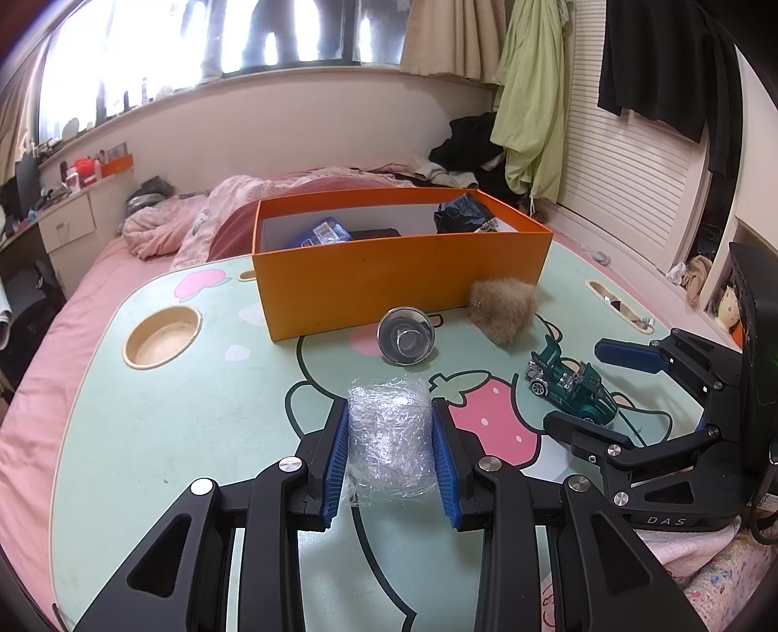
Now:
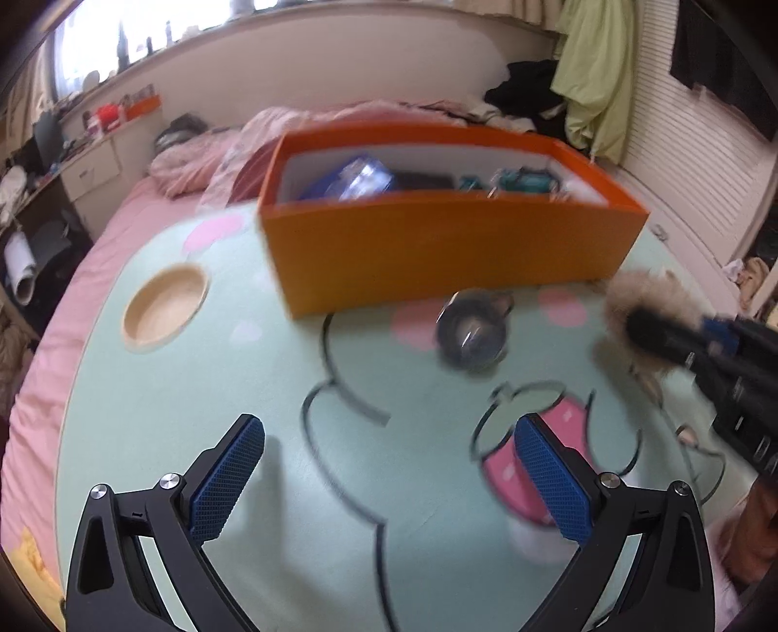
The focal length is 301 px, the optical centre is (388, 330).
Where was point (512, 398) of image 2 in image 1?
[444, 383]
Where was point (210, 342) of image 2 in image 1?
[207, 361]
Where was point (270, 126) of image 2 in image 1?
[236, 194]
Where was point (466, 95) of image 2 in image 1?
[412, 156]
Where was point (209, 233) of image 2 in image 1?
[196, 283]
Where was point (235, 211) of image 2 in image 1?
[218, 265]
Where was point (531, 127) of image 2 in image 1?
[473, 180]
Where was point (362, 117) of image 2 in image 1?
[318, 185]
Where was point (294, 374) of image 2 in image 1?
[277, 378]
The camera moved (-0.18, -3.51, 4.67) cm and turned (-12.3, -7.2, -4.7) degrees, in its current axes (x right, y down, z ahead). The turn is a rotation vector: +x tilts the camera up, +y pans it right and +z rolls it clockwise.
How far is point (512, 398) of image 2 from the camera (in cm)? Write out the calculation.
Match in image 1: (444, 383)
Lens distortion: too large to triangulate
Depth ≈ 13.2 cm
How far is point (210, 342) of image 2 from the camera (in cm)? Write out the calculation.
Match in image 1: (207, 361)
Lens distortion: too large to triangulate
Depth ≈ 14.8 cm
